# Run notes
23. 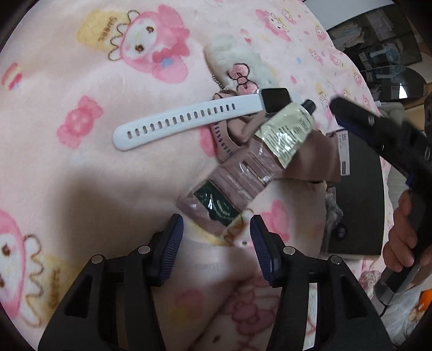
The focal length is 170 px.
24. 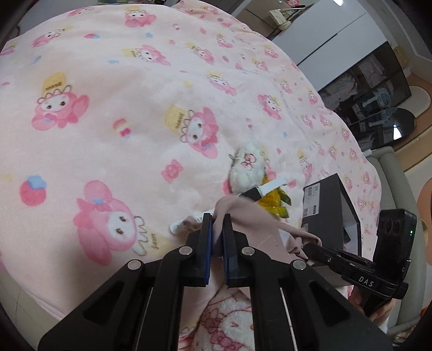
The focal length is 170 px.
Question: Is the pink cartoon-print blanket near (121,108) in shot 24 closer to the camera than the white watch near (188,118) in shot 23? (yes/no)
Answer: No.

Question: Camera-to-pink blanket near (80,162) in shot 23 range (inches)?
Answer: 2.7 in.

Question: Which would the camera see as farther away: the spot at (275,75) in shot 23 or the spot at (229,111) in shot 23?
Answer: The spot at (275,75) in shot 23.

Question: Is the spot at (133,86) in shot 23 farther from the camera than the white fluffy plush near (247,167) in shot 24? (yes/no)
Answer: No.

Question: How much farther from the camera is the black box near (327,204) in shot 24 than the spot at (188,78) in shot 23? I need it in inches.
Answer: 8.2 in.

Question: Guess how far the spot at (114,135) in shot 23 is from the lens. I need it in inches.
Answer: 3.2 in.

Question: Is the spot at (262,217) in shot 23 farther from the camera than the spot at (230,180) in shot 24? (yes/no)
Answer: No.

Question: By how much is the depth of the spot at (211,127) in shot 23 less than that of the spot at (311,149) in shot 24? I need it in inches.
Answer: 14.8 in.

